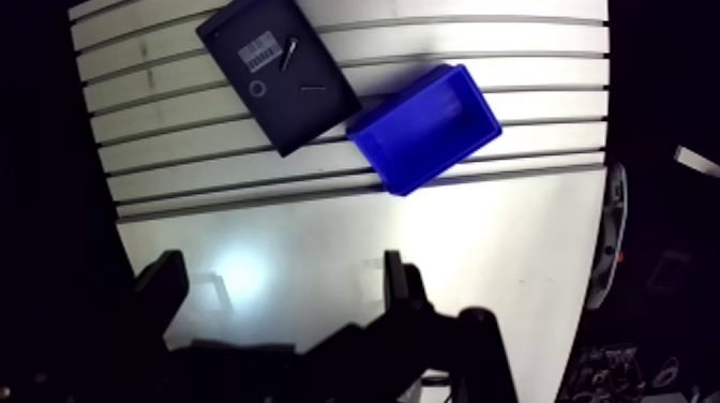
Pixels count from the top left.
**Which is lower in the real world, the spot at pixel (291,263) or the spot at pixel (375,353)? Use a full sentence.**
Of the spot at pixel (291,263) and the spot at pixel (375,353), the spot at pixel (291,263) is lower.

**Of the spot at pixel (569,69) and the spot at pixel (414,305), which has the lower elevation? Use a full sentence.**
Of the spot at pixel (569,69) and the spot at pixel (414,305), the spot at pixel (569,69) is lower.

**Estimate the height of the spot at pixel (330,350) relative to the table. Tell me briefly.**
The spot at pixel (330,350) is 46.9 centimetres above the table.

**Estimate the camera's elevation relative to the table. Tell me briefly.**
The camera is 54.6 centimetres above the table.

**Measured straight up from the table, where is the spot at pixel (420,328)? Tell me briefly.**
The spot at pixel (420,328) is 45.3 centimetres above the table.

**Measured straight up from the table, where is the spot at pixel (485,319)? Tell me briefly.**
The spot at pixel (485,319) is 45.4 centimetres above the table.

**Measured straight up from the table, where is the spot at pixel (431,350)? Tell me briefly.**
The spot at pixel (431,350) is 45.2 centimetres above the table.

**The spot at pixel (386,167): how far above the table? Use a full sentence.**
Measured up from the table, the spot at pixel (386,167) is at 2.0 centimetres.

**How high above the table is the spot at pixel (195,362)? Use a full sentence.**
Relative to the table, the height of the spot at pixel (195,362) is 47.5 centimetres.

